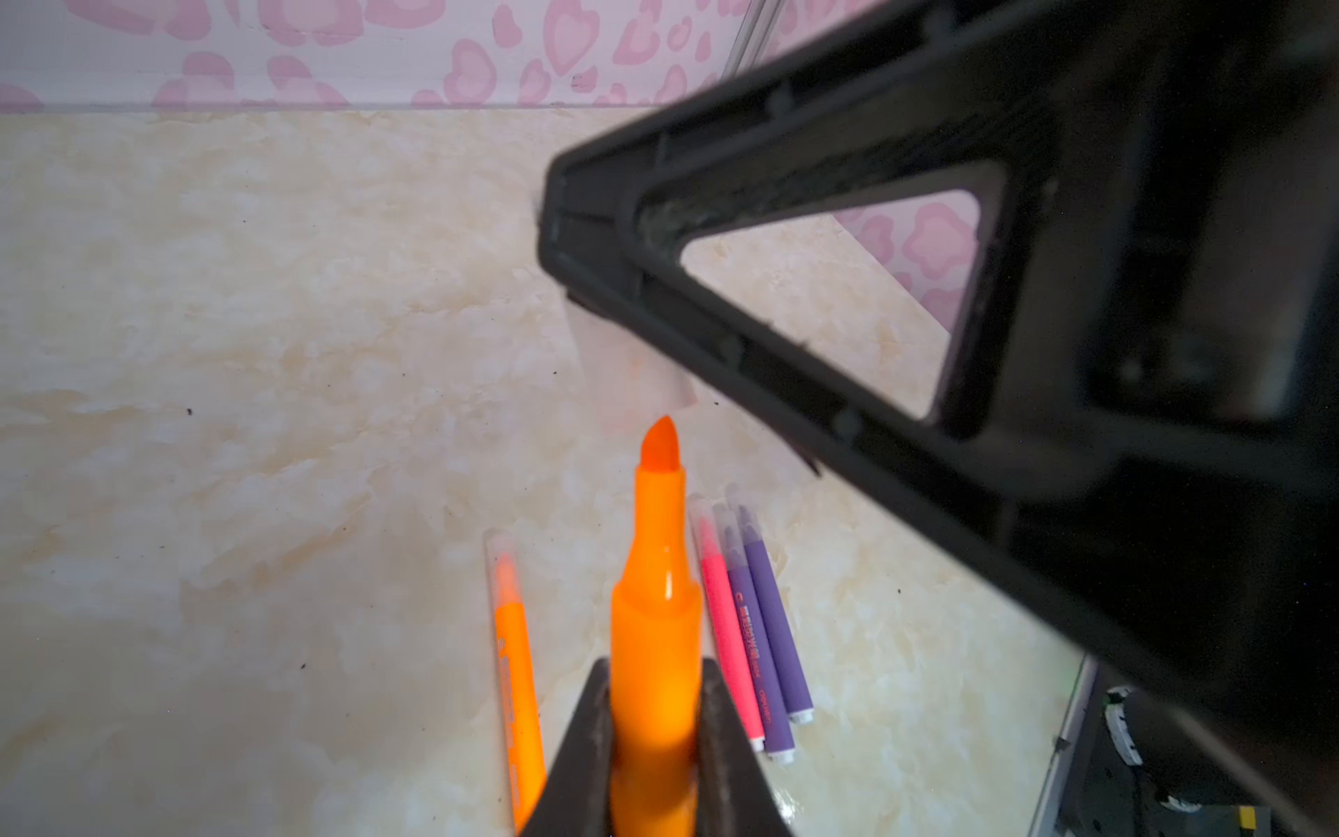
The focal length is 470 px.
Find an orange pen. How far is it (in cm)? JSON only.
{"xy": [653, 765], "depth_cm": 6.7}
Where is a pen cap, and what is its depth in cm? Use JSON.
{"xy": [499, 547], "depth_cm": 25.8}
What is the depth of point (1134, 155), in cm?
3.9
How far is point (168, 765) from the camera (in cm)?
18.2
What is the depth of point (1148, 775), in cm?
31.4
